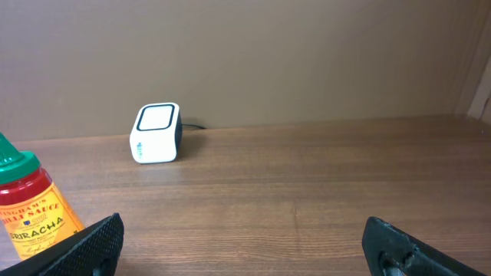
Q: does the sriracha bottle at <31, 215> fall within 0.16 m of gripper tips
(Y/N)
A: N
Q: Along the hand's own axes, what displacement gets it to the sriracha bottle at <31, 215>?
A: left by 0.197 m / down by 0.089 m / forward by 0.104 m
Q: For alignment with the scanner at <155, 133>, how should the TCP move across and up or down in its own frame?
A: left by 0.176 m / down by 0.125 m
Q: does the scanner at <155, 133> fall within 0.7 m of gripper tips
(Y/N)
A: Y
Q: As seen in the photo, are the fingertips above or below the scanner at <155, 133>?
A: below
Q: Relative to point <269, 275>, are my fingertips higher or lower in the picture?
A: higher
